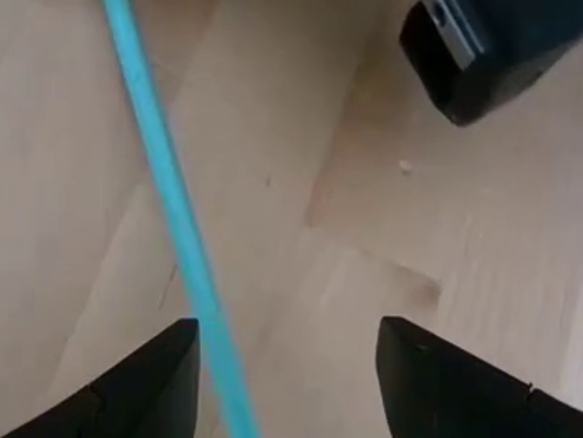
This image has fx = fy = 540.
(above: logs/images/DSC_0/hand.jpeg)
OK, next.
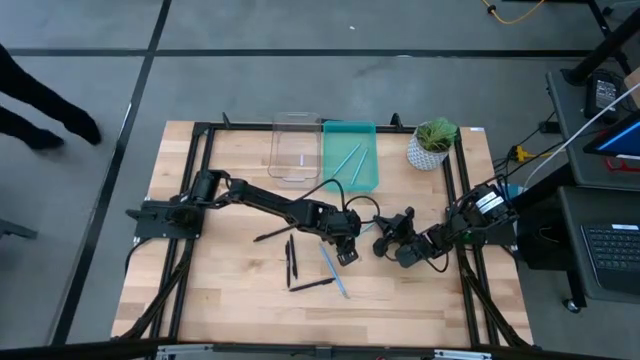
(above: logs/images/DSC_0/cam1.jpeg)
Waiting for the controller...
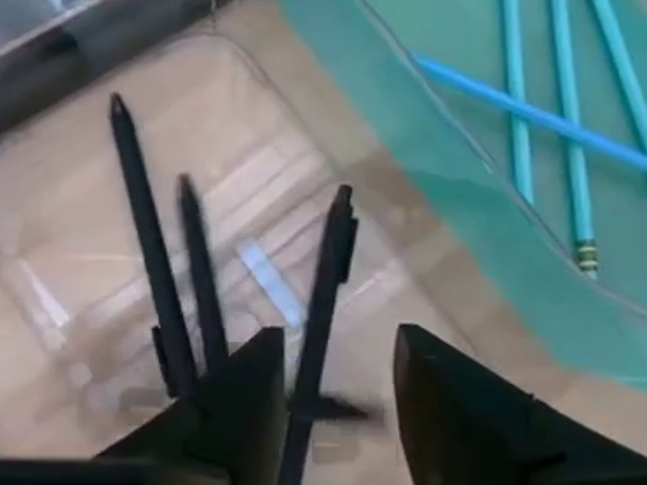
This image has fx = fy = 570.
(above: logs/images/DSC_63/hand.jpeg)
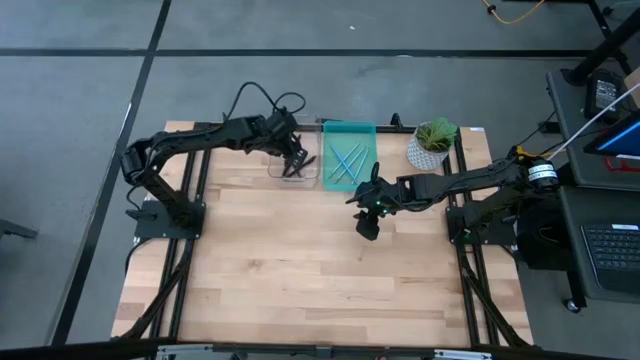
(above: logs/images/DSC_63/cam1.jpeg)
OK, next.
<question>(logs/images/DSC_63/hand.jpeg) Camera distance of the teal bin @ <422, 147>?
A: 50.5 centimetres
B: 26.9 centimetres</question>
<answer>B: 26.9 centimetres</answer>
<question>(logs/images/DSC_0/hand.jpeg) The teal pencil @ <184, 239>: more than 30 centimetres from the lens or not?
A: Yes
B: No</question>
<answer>B: No</answer>
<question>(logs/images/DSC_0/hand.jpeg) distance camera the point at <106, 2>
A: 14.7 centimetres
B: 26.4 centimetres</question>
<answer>A: 14.7 centimetres</answer>
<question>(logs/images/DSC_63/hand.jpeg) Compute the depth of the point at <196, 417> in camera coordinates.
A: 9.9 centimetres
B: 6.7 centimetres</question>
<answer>B: 6.7 centimetres</answer>
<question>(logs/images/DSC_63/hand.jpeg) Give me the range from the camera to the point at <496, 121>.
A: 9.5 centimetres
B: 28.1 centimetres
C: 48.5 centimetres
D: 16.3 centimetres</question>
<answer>B: 28.1 centimetres</answer>
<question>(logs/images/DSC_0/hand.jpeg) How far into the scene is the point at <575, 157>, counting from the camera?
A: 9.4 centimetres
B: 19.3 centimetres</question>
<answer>B: 19.3 centimetres</answer>
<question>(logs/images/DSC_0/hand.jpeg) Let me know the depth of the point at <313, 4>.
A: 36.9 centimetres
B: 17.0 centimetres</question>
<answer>B: 17.0 centimetres</answer>
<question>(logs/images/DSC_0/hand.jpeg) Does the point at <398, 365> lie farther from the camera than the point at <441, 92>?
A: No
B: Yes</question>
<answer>A: No</answer>
